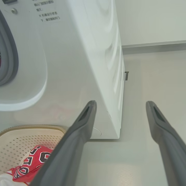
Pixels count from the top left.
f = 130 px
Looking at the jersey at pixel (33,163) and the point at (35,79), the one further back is the jersey at pixel (33,163).
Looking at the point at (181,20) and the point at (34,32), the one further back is the point at (181,20).
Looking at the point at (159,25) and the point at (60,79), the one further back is the point at (159,25).
